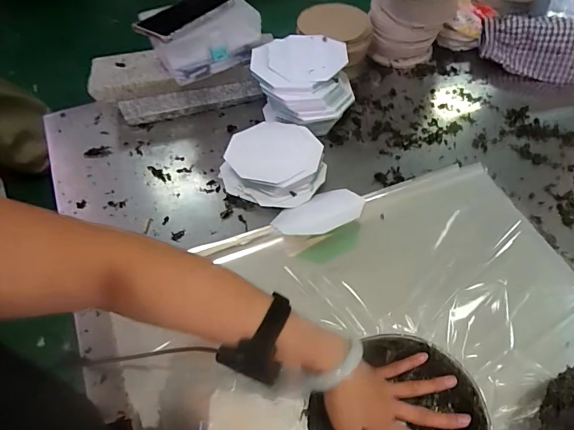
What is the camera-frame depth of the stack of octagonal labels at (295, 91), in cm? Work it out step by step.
Opposite edges: (249, 64), (348, 64)
Physical size across the view: about 18.3 cm
Size in the image = 348 - 249 = 99 px
Focal length: about 390 px
Depth = focal length * physical size / size in the image = 390 * 18.3 / 99 = 72.1 cm
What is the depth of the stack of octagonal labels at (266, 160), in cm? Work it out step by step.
Opposite edges: (220, 167), (326, 166)
Physical size across the view: about 18.1 cm
Size in the image = sqrt((326 - 220)^2 + (167 - 166)^2) = 106 px
Depth = focal length * physical size / size in the image = 390 * 18.1 / 106 = 66.6 cm
